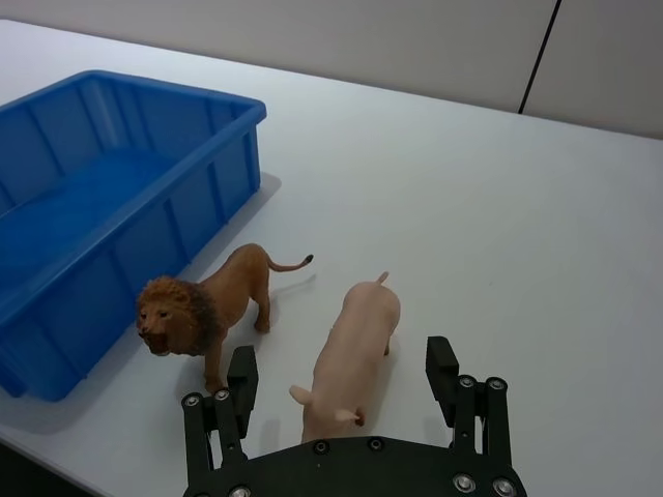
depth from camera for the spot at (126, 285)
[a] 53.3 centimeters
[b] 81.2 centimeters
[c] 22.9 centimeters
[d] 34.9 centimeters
c
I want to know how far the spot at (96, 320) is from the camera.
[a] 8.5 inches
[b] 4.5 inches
a
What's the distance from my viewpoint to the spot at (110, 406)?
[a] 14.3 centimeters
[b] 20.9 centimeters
b
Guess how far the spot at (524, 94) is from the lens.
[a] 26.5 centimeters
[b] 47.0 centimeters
b
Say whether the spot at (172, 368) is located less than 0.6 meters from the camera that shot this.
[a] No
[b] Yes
b
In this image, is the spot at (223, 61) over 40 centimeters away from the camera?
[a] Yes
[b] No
a
